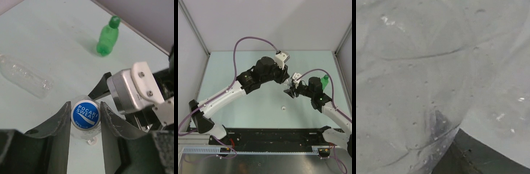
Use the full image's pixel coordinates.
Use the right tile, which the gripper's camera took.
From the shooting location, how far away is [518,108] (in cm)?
37.4

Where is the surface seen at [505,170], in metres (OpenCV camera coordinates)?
(0.014, 0.020, 0.085)

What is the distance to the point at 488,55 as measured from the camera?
1.357 ft

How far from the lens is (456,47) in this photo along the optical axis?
397mm

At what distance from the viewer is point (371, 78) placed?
1.082 ft

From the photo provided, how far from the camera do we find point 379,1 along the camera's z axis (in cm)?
35.8

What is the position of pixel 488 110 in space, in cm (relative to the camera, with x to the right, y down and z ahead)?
(4.5, 2.4, 36.3)

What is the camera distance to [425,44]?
37.5 cm

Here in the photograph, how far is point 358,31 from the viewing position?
0.339 m

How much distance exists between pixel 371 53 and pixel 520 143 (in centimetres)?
17.4

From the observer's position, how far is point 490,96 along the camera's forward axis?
37.2 cm

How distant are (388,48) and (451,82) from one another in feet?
0.269
